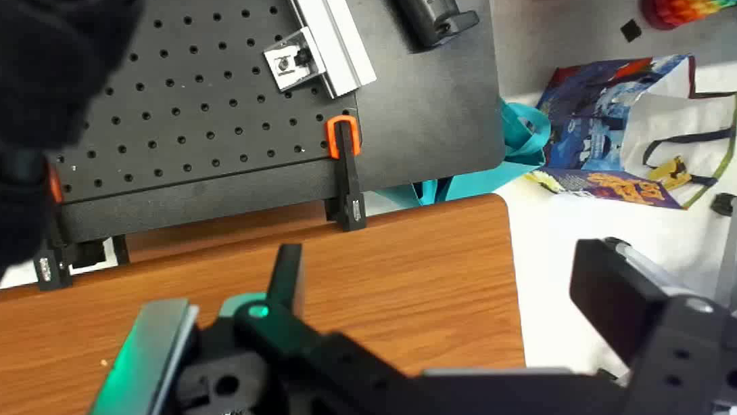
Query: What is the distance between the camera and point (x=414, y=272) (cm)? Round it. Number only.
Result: 49
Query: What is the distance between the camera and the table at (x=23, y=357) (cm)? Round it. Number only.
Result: 42
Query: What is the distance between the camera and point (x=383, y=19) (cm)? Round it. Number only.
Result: 46
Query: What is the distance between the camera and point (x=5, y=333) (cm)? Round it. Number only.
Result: 41
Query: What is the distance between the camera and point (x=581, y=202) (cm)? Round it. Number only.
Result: 129
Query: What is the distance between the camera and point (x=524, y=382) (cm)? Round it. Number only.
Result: 9
